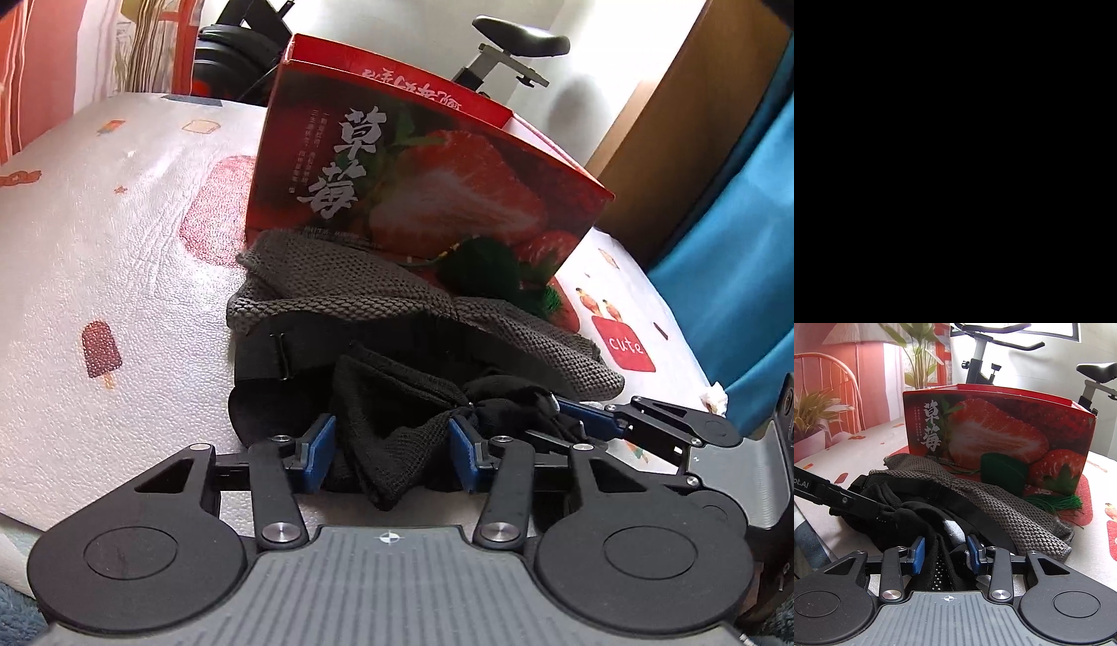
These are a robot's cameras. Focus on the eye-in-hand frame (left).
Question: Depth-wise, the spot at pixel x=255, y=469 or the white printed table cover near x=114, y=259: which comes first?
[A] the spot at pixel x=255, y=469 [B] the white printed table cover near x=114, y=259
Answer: A

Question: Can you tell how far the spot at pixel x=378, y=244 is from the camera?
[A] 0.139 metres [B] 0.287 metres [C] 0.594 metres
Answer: B

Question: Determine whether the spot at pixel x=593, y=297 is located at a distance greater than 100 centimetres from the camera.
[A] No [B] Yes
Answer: A

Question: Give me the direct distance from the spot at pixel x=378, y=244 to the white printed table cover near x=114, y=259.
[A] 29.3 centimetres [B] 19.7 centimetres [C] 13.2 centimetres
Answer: B

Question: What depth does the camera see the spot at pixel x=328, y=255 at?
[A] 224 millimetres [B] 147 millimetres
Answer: A

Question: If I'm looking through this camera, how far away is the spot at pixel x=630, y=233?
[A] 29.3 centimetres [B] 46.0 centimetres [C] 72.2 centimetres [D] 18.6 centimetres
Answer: C

